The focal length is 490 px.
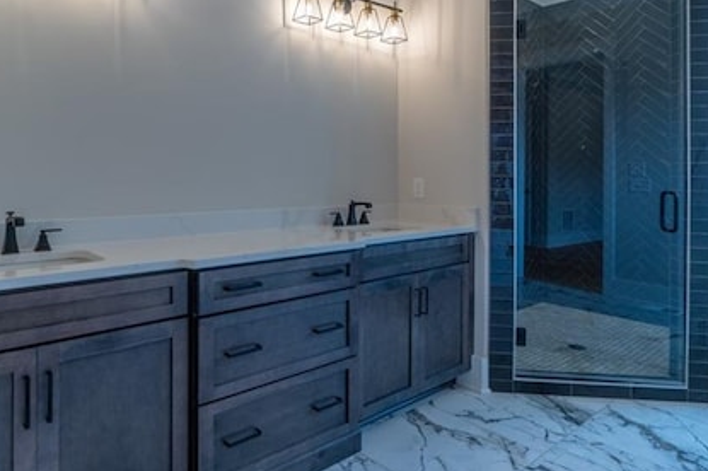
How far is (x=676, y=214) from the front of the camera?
2.76m

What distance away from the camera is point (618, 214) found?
2.90 m

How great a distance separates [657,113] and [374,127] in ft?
4.97

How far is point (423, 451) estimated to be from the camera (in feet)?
7.33

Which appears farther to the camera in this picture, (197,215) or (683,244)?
(683,244)

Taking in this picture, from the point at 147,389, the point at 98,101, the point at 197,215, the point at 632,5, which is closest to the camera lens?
the point at 147,389

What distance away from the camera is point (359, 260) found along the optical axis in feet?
6.97

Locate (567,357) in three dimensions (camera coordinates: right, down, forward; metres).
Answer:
(1.17, 0.66, 2.97)

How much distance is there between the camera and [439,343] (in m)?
2.64

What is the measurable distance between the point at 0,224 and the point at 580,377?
9.37 feet

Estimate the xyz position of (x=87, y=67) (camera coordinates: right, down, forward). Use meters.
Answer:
(-1.08, -0.68, 1.83)

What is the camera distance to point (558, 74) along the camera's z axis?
9.30 feet

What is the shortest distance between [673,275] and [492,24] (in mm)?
1639

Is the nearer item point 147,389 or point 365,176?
point 147,389

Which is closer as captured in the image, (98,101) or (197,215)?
(98,101)

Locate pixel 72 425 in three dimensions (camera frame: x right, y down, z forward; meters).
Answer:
(-0.80, 0.54, 1.39)

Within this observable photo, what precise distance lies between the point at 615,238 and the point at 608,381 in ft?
2.52

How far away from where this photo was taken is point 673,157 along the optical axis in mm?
2746

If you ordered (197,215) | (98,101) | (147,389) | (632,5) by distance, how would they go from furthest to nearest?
(632,5) > (197,215) > (98,101) > (147,389)

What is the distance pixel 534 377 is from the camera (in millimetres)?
2856

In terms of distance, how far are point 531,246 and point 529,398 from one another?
80 cm

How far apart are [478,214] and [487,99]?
0.63m

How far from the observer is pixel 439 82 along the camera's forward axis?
115 inches
